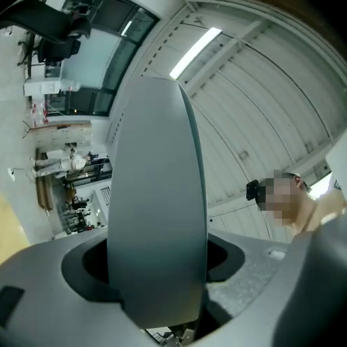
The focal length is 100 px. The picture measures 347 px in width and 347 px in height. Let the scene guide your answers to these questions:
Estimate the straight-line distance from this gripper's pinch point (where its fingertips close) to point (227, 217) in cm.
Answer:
221.1

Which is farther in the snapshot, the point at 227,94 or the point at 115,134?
the point at 115,134

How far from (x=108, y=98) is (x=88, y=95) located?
0.69m

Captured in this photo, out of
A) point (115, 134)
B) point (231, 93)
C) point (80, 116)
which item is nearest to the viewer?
point (231, 93)

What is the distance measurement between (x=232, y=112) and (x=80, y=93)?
4138 millimetres

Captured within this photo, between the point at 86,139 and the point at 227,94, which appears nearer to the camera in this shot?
the point at 227,94

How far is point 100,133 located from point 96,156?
1.56m

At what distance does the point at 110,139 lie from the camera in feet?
13.11

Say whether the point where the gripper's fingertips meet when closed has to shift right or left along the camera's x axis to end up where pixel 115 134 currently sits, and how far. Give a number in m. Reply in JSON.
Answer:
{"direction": "left", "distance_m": 2.483}

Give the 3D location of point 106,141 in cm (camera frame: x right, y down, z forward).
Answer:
(-308.4, -153.9, 403.8)

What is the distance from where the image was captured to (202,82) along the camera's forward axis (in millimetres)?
1556

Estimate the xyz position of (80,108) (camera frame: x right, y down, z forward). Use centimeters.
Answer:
(-310.3, -232.4, 229.2)

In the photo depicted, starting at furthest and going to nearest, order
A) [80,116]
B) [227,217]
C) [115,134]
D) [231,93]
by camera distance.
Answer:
1. [115,134]
2. [80,116]
3. [227,217]
4. [231,93]

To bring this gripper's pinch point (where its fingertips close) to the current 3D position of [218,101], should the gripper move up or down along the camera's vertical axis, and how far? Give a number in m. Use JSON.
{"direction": "up", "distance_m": 1.306}

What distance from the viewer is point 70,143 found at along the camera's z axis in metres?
2.40

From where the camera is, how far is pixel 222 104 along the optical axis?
1529 mm

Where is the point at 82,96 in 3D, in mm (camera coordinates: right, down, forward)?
(-2810, -2551, 2033)

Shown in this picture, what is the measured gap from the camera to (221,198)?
1.91 m

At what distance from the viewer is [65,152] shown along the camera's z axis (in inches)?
96.03

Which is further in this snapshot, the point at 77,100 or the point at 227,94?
the point at 77,100

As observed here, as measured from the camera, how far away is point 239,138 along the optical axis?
152.9 centimetres

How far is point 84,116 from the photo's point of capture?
2537 millimetres

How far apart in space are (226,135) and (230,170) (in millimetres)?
618

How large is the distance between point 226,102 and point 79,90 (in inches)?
156.93

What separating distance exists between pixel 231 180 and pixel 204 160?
1.960 ft

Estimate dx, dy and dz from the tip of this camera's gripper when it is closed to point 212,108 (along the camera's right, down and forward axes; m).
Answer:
(0.739, -1.211, 1.526)

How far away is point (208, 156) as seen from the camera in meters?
1.89
